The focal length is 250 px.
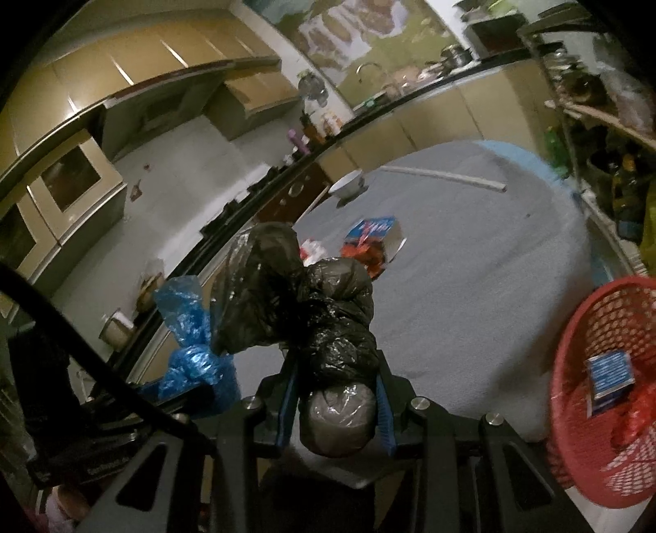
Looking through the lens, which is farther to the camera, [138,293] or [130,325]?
[138,293]

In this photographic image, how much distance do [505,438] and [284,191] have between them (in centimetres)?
113.3

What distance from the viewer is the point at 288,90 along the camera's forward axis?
161.5 centimetres

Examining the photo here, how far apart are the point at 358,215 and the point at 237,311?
1.785 ft

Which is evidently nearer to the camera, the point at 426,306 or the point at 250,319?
the point at 250,319

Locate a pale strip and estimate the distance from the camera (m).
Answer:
(447, 176), 0.443 m

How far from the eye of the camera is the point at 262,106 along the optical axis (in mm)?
1379

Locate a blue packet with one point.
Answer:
(611, 373)

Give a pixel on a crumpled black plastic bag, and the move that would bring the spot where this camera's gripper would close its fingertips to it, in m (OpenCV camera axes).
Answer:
(312, 304), offset (-0.010, -0.029, -0.019)

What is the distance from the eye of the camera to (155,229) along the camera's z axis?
3.562 ft

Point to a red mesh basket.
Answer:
[572, 417]

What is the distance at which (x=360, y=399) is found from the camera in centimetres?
9.2

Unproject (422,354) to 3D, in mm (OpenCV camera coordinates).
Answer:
(85, 63, 223)

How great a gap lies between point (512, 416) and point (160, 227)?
4.949ft

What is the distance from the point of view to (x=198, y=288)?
208mm

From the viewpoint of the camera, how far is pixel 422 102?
109.7 cm

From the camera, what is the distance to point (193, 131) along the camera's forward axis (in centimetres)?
128.7

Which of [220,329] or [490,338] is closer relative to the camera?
[220,329]

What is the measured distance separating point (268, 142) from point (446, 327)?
6.909 feet

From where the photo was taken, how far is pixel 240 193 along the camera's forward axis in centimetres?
154.6

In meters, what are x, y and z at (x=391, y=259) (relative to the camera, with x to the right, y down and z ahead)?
(0.089, -0.042, 0.369)
